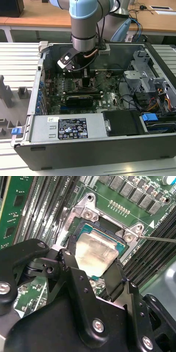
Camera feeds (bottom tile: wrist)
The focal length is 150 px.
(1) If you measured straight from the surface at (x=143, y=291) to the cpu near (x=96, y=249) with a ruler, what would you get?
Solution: about 3.8 inches
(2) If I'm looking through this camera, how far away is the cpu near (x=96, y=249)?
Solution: about 5.5 inches
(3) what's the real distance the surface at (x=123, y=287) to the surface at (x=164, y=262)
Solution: about 3.0 inches
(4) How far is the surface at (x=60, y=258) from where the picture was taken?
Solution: about 4.2 inches
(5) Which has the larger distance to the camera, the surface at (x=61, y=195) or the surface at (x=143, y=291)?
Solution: the surface at (x=143, y=291)
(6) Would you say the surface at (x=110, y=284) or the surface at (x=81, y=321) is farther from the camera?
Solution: the surface at (x=110, y=284)
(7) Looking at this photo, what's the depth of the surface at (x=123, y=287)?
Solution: about 4.7 inches
